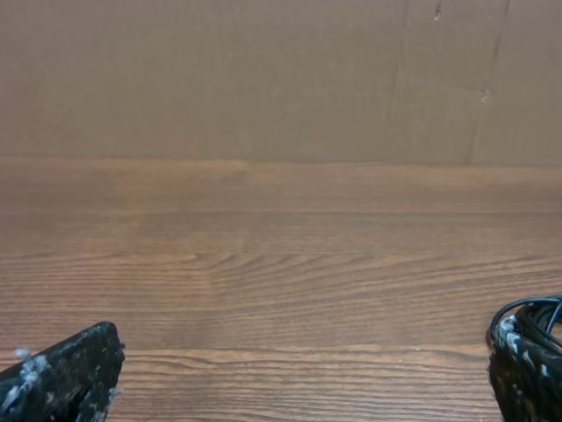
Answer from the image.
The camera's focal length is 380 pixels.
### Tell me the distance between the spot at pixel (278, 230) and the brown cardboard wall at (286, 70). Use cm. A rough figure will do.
26

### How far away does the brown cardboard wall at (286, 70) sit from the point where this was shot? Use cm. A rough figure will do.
56

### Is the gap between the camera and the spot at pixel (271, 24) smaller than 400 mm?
Nope

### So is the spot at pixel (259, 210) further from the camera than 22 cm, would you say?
Yep

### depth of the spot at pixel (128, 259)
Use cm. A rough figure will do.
40

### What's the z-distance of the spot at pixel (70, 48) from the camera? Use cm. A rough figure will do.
56

